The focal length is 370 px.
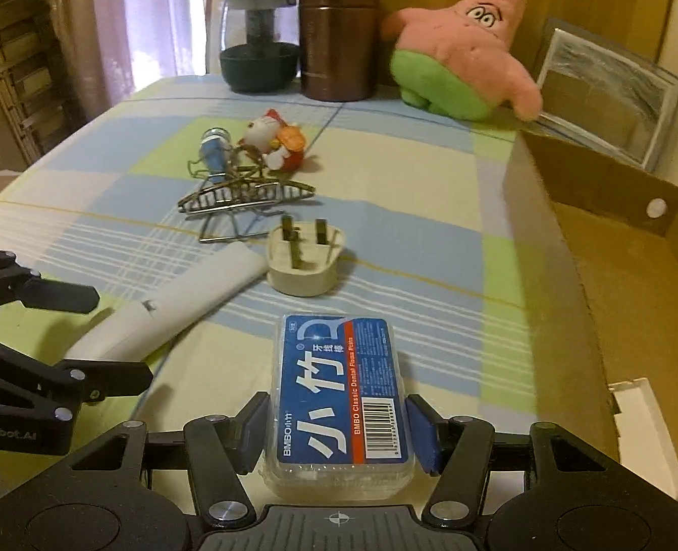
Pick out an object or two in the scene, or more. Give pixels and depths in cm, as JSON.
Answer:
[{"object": "blue label", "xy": [340, 376], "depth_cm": 13.0}, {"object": "cardboard box", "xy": [557, 245], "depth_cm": 18.0}]

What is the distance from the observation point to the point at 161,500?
52 millimetres

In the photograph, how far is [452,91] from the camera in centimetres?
41.0

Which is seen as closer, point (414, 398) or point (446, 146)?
point (414, 398)

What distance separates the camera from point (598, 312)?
0.222 m

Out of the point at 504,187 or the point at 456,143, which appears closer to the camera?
the point at 504,187

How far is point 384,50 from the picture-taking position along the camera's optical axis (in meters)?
0.475

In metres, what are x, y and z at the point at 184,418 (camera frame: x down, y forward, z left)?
(0.070, 0.169, 0.078)

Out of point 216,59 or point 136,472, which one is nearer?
point 136,472

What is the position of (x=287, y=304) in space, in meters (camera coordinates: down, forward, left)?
(0.017, 0.225, 0.031)

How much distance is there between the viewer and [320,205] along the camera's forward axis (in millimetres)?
300

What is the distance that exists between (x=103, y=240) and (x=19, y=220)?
0.152 metres

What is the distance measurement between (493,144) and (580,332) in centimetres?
33.4

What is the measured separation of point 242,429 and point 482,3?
53.3 centimetres

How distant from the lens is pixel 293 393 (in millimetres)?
125

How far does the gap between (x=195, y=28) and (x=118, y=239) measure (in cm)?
144.0

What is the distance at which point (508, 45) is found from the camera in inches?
15.48

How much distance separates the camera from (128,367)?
15.7 centimetres
